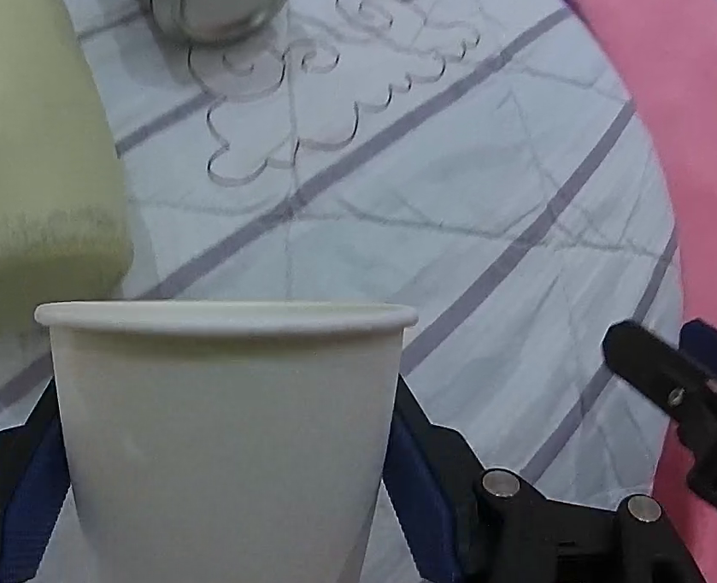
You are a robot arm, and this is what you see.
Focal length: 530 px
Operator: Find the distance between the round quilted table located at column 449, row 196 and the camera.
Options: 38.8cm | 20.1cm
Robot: 20.1cm
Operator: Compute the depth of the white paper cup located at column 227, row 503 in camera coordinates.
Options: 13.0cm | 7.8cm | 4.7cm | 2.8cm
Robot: 7.8cm
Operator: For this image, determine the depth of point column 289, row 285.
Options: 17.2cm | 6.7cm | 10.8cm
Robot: 17.2cm
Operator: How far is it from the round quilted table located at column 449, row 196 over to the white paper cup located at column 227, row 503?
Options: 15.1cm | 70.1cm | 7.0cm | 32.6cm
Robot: 15.1cm
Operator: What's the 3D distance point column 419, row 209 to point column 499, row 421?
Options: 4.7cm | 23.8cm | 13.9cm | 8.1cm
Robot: 8.1cm
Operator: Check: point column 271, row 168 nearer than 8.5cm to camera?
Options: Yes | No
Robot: No
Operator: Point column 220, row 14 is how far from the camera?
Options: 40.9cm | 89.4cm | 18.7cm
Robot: 18.7cm
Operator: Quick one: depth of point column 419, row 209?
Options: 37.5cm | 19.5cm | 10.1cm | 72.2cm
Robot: 19.5cm
